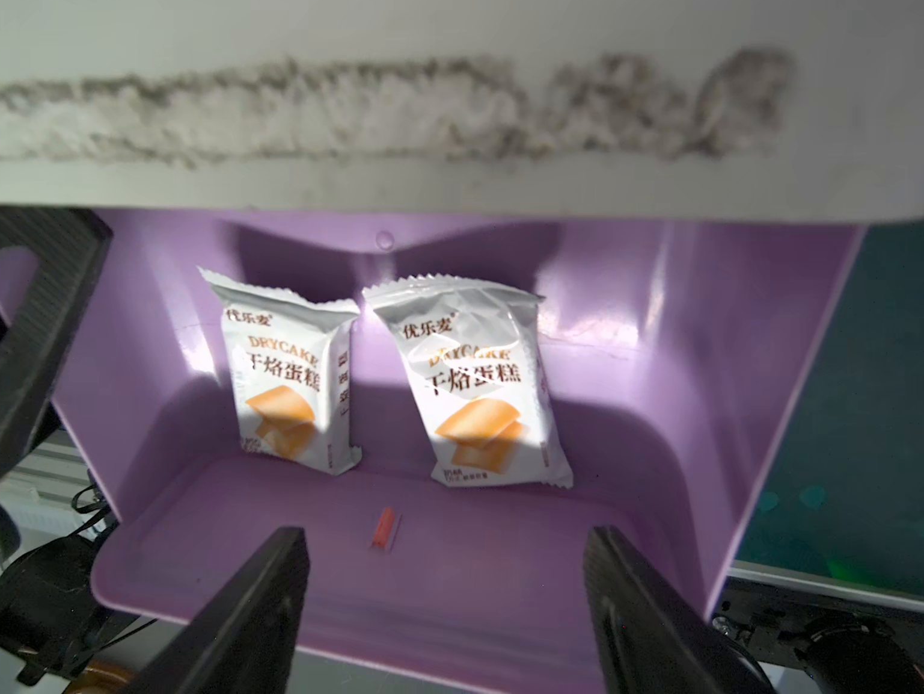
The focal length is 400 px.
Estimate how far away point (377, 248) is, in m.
0.153
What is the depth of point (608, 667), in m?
0.084
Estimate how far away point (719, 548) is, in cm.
11.7
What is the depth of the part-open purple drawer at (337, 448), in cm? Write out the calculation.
Actual size ≈ 21.9 cm
Opposite edges: (77, 441), (771, 461)
Size in the image = sqrt((771 - 77)^2 + (461 - 441)^2) = 694 px
Depth = focal length * actual size / size in the image = 400 * 21.9 / 694 = 12.6 cm
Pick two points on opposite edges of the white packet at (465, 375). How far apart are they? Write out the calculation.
Actual size ≈ 8.3 cm
Opposite edges: (448, 276), (485, 486)
Size in the image = sqrt((485 - 448)^2 + (486 - 276)^2) = 213 px
